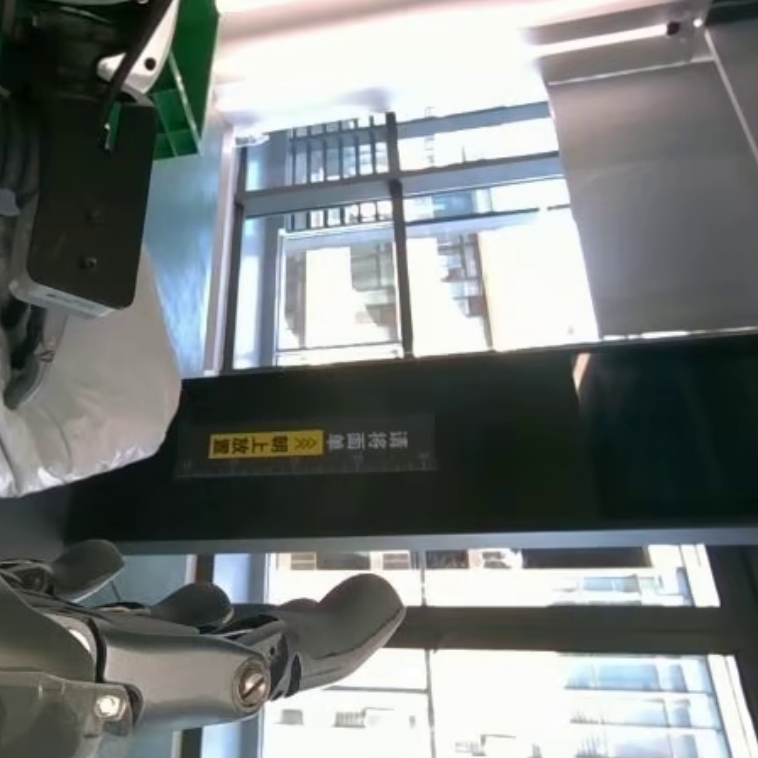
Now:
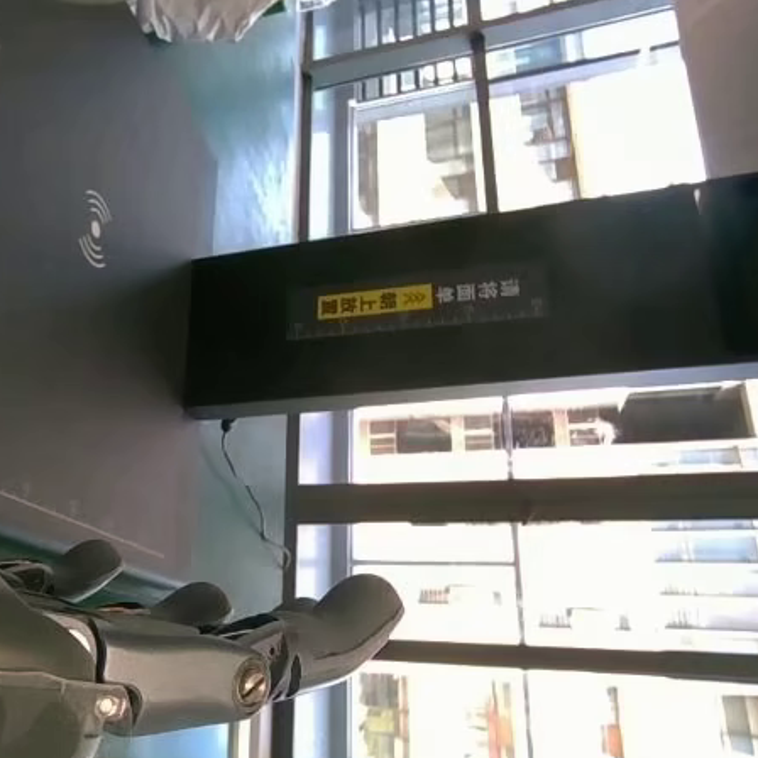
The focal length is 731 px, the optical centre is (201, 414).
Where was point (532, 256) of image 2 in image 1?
[420, 409]
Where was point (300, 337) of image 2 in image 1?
[188, 476]
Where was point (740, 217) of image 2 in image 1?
[613, 388]
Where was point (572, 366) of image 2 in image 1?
[458, 523]
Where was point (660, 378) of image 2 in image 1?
[544, 538]
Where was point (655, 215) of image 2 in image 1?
[536, 379]
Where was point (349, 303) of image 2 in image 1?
[241, 444]
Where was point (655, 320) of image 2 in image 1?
[536, 482]
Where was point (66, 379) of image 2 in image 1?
out of view
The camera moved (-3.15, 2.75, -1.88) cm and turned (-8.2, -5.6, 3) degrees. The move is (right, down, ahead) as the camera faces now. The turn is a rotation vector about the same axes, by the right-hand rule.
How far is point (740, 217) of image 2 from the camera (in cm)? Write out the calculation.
In image 1: (613, 388)
Lens distortion: too large to triangulate
Depth by eye ~ 49.8 cm
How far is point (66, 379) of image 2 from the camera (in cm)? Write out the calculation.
In image 1: out of view, so can't triangulate
Depth by eye ~ 44.8 cm
